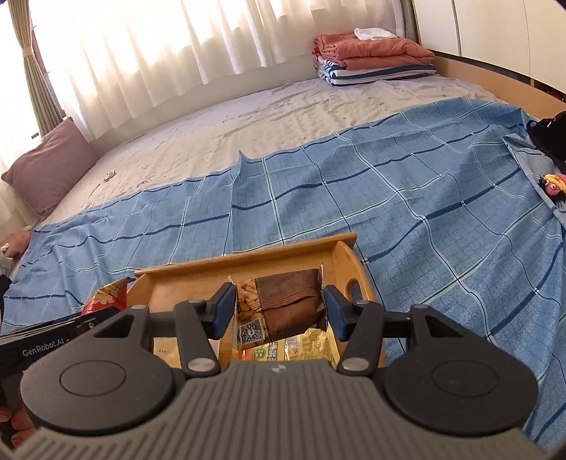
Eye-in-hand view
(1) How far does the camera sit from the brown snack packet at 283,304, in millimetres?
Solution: 138
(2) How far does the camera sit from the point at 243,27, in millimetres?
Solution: 1117
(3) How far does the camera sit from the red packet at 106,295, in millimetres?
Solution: 203
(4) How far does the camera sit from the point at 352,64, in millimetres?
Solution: 962
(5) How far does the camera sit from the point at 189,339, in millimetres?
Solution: 67
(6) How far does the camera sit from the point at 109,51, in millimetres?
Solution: 1036
